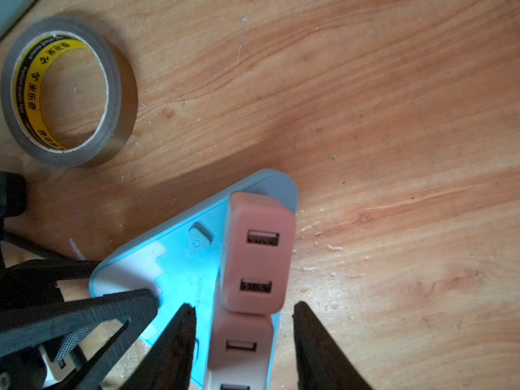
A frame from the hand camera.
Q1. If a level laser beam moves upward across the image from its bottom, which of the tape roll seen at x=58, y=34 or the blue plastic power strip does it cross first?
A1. the blue plastic power strip

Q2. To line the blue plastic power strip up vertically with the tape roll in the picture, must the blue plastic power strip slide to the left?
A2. yes

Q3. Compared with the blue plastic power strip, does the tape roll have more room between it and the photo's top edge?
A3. no

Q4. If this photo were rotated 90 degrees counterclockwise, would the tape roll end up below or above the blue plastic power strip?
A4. below

